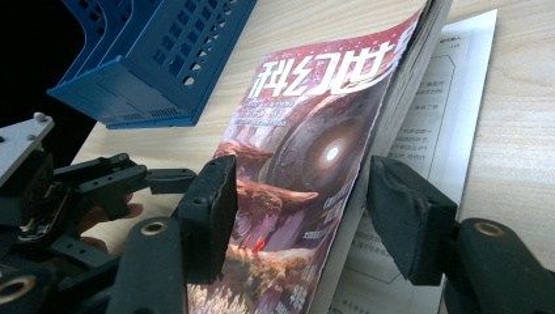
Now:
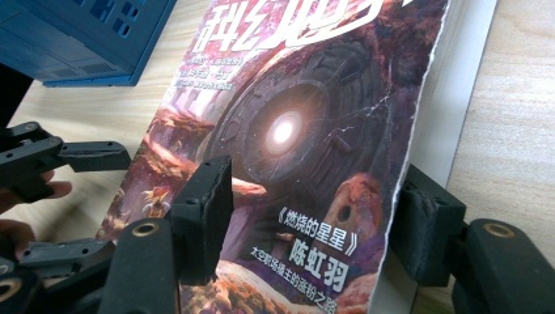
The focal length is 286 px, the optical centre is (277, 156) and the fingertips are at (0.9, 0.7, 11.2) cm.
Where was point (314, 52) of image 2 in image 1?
[356, 98]
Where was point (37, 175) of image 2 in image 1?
[122, 197]
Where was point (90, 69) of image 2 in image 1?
[157, 113]
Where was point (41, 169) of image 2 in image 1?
[127, 191]
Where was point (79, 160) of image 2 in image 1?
[159, 183]
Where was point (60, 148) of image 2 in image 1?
[146, 173]
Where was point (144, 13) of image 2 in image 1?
[204, 69]
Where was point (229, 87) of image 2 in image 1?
[284, 123]
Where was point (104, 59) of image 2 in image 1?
[173, 104]
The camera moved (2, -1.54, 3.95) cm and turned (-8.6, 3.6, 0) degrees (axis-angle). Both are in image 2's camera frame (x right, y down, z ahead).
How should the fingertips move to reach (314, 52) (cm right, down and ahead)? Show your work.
In image 1: (356, 98)
Lens distortion: small
With the camera's turn undone = (356, 98) rotated by (8.6, -3.6, 0) degrees = (340, 53)
Disparity in x = 340 - 314 = 26 px
Pixels from centre = 340 - 277 = 63 px
Depth = (focal length * move right - pixels from centre * move ahead) / disparity = (286 * 2 - 63 * 3.95) / 26 = (572 - 248.85) / 26 = 323.15 / 26 = 12.4 cm
Right of the camera = (x - centre x) * depth / focal length = (314 - 277) * 12.4 / 286 = 1.6 cm
Down from the camera = (y - centre y) * depth / focal length = (52 - 156) * 12.4 / 286 = -4.5 cm
From the fingertips = (right, down, depth) - fingertips = (1.6, -4.5, 12.4) - (0.9, 0.7, 11.2) = (0.7, -5.2, 1.2) cm
Is that point where the fingertips would close? no
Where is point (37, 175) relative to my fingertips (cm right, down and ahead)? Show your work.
In image 1: (122, 197)
Lens distortion: small
With the camera's turn undone = (122, 197) rotated by (8.6, -3.6, 0) degrees = (100, 154)
Disparity in x = 100 - 37 = 63 px
Pixels from centre = 100 - 277 = -177 px
Depth = (focal length * move right - pixels from centre * move ahead) / disparity = (286 * 2 - (-177) * 3.95) / 63 = (572 - (-699.15)) / 63 = 1271.15 / 63 = 20.2 cm
Right of the camera: about -17.2 cm
Down from the camera: about 1.4 cm
From the fingertips = (right, down, depth) - fingertips = (-17.2, 1.4, 20.2) - (0.9, 0.7, 11.2) = (-18.1, 0.7, 9.0) cm
Is that point where the fingertips would close? no
